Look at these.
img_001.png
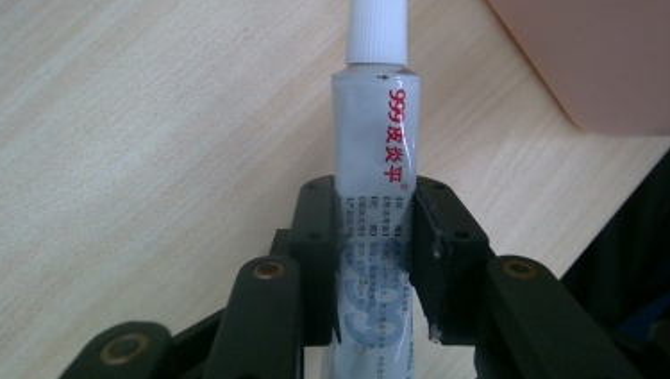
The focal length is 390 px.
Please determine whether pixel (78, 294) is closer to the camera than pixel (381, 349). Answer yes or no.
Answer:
no
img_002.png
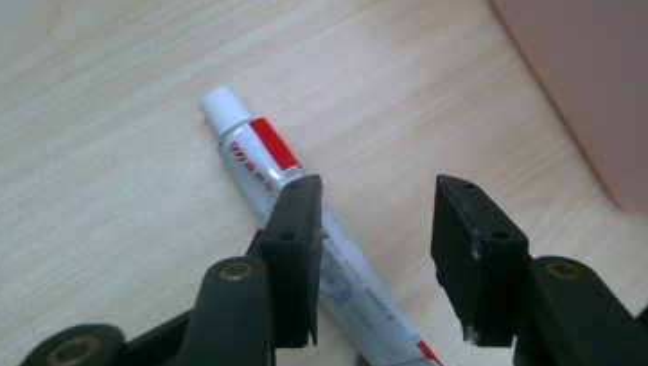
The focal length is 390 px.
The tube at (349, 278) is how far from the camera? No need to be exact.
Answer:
133 millimeters
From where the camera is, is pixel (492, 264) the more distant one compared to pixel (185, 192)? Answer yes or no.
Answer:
no
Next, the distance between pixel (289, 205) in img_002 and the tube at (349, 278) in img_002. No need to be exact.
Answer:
56 millimeters
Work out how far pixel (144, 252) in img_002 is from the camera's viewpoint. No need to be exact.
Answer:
145 millimeters
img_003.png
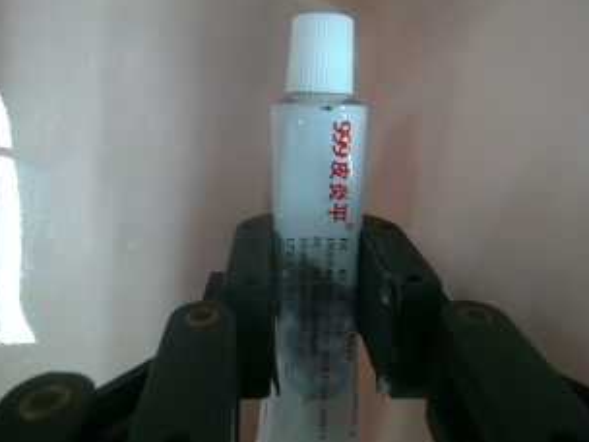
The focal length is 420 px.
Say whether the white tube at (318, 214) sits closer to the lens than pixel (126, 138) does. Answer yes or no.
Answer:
yes
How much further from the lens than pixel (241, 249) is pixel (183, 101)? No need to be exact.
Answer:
61 millimeters
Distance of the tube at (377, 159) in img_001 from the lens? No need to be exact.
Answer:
94 millimeters
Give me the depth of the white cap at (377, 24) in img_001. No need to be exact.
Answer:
91 millimeters
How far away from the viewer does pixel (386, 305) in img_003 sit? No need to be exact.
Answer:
80 millimeters
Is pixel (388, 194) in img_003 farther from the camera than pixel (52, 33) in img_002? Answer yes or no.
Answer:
yes
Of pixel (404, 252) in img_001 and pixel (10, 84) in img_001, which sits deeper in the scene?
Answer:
pixel (10, 84) in img_001
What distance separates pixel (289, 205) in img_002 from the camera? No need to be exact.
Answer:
87 millimeters
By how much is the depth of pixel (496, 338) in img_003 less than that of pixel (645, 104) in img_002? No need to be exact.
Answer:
76 millimeters
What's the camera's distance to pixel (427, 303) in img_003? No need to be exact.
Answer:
77 millimeters
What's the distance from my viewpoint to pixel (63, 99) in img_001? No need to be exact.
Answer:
124 millimeters
